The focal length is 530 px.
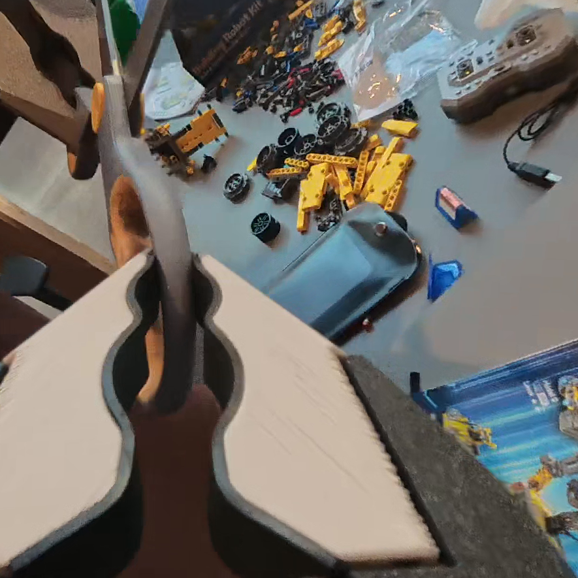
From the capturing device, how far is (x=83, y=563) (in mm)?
63

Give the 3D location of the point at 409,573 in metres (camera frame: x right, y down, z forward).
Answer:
(0.013, 0.034, 0.066)

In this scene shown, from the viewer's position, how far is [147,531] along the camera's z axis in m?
0.30

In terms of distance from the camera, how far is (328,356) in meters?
0.10

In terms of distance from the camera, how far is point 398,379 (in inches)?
14.67

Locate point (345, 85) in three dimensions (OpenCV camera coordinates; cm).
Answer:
(5.5, -24.2, 68.1)

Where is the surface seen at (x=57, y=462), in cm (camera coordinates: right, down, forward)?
(-3.4, 2.5, 6.9)

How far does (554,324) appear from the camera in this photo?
337 millimetres

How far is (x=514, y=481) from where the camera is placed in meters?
0.31

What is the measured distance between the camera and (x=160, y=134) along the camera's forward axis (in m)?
0.76

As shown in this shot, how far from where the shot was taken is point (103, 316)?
0.10m

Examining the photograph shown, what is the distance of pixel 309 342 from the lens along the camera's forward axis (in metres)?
0.10
